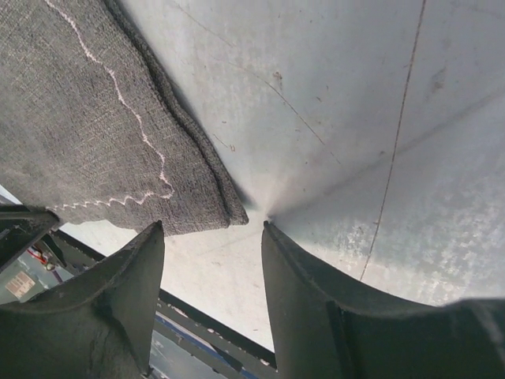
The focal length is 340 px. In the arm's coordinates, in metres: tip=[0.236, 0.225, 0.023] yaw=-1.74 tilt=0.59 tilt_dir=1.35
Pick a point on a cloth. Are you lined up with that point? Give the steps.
Cloth: pixel (32, 75)
Where the gripper would land: (219, 219)
Gap right in the image ≈ -0.108 m
Gap up in the image ≈ 0.036 m
Image right, in the arm's axes = (cos(yaw), sin(yaw)) = (cos(-1.74), sin(-1.74)) = (-0.168, -0.986)
Image up, in the arm's axes = (-sin(yaw), cos(yaw)) = (0.986, -0.168)
Move = gap right × image right + gap up × image up = -0.108 × (-0.168, -0.986) + 0.036 × (0.986, -0.168) = (0.054, 0.100) m
New position = tip + move = (0.236, 0.225) + (0.054, 0.100) = (0.290, 0.325) m
Length of the move = √(0.054² + 0.100²) = 0.114 m
Lined up (within 0.02 m)? 0.114 ≥ 0.02, so no
